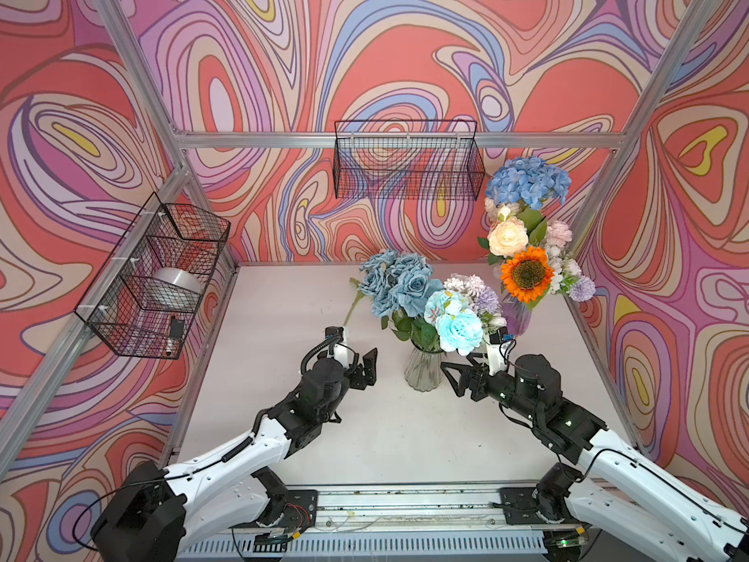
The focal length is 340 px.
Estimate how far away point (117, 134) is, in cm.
73.9
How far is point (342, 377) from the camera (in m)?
0.61
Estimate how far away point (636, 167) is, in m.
0.93
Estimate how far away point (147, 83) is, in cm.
79.7
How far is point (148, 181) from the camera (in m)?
0.84
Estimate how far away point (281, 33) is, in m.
0.77
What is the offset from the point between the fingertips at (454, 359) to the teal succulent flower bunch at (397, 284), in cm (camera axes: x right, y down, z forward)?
-13.3, -16.3, -9.5
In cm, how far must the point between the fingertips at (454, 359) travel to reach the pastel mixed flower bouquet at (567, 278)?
32.4
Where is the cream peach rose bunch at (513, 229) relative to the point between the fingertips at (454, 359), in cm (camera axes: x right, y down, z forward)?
11.7, -28.2, -3.8
